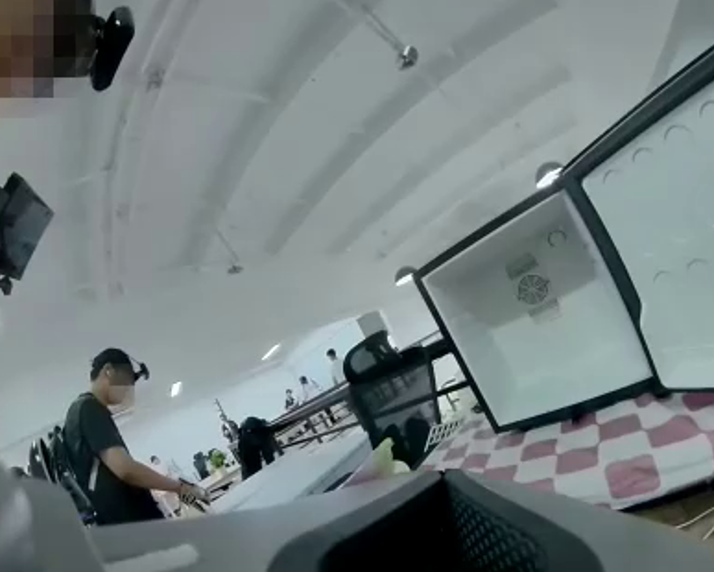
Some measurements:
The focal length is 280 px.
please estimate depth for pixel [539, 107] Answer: 336.2 centimeters
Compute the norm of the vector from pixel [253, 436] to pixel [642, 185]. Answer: 299.8 centimeters
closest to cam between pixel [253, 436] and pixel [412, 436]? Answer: Pixel [412, 436]
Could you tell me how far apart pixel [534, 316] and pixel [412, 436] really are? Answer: 78.1 centimeters
